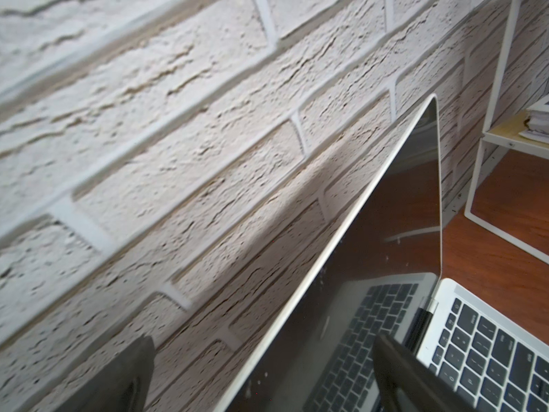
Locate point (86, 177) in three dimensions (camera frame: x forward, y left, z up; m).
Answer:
(0.135, 0.113, 0.016)

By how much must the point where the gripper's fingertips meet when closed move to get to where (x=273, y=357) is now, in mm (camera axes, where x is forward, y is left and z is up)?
(12, -4, -13)

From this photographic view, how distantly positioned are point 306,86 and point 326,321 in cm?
17.4

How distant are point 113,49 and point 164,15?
3.4 cm

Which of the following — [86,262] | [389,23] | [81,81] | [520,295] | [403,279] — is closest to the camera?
[81,81]

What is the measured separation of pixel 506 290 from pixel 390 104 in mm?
316

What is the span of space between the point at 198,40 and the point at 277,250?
0.187 metres

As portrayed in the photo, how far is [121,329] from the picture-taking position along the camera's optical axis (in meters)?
0.177

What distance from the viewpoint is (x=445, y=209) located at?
18.54 inches

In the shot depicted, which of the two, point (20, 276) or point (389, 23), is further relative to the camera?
point (389, 23)

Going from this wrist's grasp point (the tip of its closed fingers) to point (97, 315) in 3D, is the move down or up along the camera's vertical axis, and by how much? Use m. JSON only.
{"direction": "down", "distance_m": 0.023}

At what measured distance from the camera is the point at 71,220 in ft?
0.449

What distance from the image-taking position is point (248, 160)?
0.194m

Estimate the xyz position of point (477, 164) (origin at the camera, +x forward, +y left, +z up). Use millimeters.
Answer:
(387, -326, 62)

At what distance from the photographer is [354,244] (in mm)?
136

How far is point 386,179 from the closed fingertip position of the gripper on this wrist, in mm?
112

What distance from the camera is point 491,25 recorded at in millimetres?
359

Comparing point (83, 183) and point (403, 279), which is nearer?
point (83, 183)

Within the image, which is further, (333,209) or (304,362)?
(333,209)

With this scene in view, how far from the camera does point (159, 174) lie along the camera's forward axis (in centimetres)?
15.7

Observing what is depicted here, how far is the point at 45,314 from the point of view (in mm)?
145

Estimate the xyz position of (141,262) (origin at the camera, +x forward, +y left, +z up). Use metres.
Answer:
(0.170, 0.100, -0.040)

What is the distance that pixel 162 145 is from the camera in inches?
6.01

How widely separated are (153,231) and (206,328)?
119mm

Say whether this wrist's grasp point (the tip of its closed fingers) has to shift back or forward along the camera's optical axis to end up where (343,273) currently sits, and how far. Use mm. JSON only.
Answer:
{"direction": "forward", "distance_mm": 41}

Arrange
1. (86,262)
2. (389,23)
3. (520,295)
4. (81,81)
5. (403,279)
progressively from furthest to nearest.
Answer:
(520,295) > (389,23) > (403,279) > (86,262) > (81,81)
